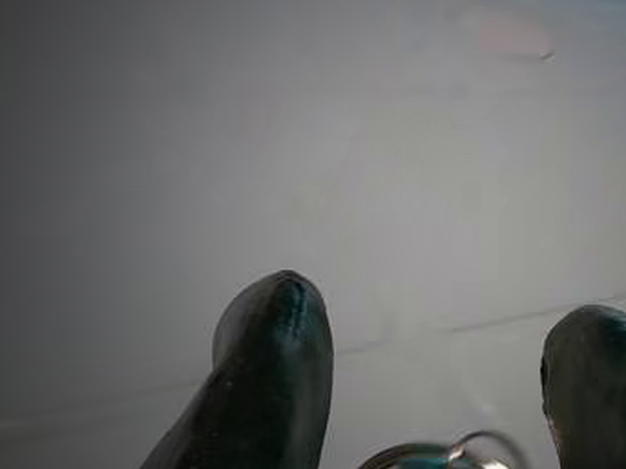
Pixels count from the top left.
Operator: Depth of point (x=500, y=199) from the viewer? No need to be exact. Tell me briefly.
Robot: 24 centimetres or so.
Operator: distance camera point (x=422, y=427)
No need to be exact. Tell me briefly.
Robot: Maybe 15 centimetres.
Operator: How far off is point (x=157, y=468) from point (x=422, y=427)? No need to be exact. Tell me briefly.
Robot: Looks like 10 centimetres.
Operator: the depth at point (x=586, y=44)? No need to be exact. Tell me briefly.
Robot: Close to 37 centimetres.
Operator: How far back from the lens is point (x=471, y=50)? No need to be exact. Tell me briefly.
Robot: 33 centimetres or so.
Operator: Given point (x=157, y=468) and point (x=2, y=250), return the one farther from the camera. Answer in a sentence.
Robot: Point (x=2, y=250) is farther.
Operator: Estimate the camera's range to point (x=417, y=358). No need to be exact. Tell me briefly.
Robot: Around 17 centimetres.
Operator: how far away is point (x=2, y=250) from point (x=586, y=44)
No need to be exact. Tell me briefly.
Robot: 30 centimetres or so.
